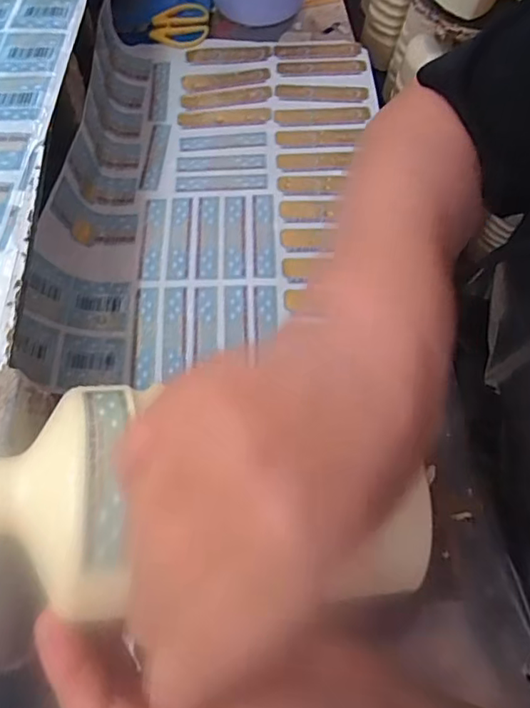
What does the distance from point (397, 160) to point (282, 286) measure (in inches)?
7.25

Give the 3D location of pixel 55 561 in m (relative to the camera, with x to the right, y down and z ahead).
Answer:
(-0.084, 0.079, 0.241)

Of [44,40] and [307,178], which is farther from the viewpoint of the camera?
[307,178]

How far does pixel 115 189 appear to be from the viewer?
0.491 metres

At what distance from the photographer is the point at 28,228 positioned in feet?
1.082

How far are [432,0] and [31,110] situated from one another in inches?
17.42

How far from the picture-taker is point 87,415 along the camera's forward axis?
0.255 metres

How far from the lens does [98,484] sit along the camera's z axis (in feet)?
0.780

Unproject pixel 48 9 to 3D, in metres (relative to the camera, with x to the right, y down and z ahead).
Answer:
(-0.172, -0.271, 0.391)

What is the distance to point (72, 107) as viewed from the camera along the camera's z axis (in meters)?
0.407

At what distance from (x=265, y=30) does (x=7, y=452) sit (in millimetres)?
524

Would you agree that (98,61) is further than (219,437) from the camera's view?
Yes

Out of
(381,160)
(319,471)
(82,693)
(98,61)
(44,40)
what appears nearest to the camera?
(319,471)

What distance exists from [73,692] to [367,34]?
0.934m

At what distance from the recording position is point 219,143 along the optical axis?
1.681 ft

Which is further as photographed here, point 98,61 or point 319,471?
point 98,61

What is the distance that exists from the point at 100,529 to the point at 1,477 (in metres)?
0.051

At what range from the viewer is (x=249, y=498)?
163 mm

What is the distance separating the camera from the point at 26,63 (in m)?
0.375

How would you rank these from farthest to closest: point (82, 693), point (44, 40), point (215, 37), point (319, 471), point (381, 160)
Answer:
1. point (215, 37)
2. point (44, 40)
3. point (381, 160)
4. point (82, 693)
5. point (319, 471)

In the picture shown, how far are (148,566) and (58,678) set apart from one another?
8.3cm

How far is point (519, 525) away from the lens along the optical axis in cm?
33.4

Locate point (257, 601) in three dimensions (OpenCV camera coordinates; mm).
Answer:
(-3, 64, 170)
